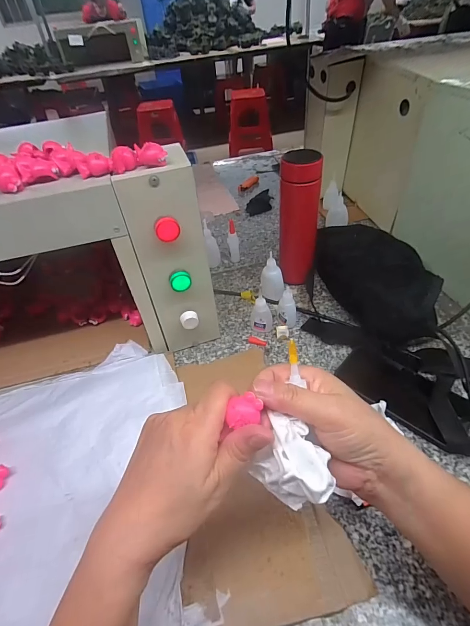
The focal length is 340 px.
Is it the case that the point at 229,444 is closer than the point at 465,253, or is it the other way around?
the point at 229,444

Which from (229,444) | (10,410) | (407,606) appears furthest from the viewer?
(10,410)

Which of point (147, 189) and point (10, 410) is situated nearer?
point (147, 189)

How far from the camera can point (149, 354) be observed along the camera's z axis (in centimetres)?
52.2

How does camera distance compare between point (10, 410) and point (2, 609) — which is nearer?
point (2, 609)

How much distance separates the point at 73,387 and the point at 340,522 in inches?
15.43

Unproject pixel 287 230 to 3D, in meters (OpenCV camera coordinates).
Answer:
(0.090, -0.142, 0.578)

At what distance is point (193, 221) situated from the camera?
1.309 ft

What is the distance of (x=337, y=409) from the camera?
0.225m

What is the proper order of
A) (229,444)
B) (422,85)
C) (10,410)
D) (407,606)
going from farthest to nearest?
(422,85)
(10,410)
(407,606)
(229,444)

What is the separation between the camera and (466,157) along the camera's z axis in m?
0.488

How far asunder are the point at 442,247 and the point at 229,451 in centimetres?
52.8

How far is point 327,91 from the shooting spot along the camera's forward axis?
2.252 feet

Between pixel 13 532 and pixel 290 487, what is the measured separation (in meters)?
0.340

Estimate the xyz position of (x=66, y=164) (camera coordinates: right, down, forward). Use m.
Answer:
(-0.177, -0.156, 0.353)

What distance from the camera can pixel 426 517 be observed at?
9.43 inches

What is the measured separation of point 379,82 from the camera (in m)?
0.655

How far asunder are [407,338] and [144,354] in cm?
38.5

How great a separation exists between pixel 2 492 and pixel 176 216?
1.257 ft

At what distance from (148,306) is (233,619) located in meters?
0.347

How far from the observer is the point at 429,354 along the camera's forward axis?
18.53 inches

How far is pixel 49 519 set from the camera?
1.212 ft

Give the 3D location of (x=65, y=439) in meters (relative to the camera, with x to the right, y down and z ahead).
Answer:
(-0.218, 0.164, 0.432)
